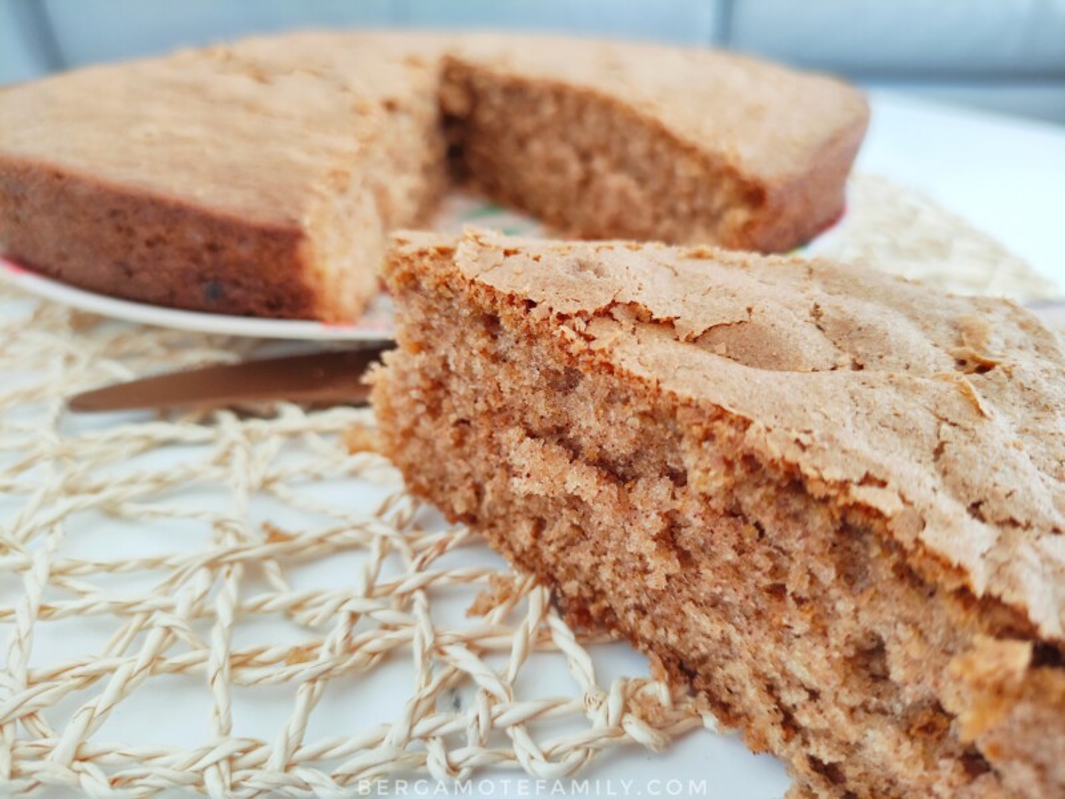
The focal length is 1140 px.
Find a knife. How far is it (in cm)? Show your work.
Location: (245, 382)
Endpoints: (67, 404), (394, 345)
Apparent size = √((394 - 67)² + (404 - 345)²) = 332 px
True size ≈ 7.5 cm
Distance = focal length × true size / apparent size = 1140 × 7.5 / 332 = 25.8 cm
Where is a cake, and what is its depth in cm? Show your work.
Location: (652, 140)
Endpoints: (445, 108), (848, 168)
Apparent size = √((848 - 445)² + (168 - 108)²) = 407 px
True size ≈ 11.5 cm
Distance = focal length × true size / apparent size = 1140 × 11.5 / 407 = 32.2 cm
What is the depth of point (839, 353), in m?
0.20
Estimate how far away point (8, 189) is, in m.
0.27
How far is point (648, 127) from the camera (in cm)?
30.6
